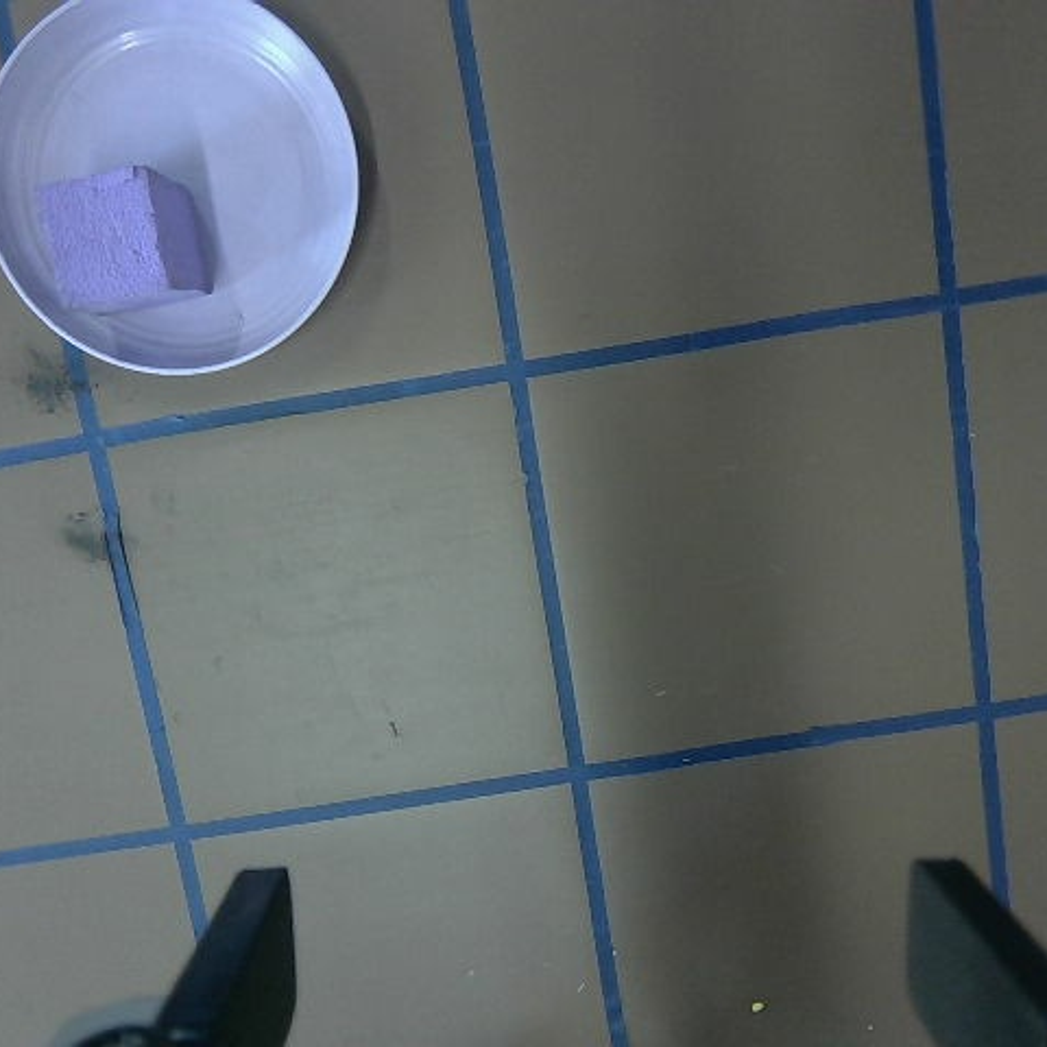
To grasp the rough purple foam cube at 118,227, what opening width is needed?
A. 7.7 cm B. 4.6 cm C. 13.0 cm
A
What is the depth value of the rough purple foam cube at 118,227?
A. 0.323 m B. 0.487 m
B
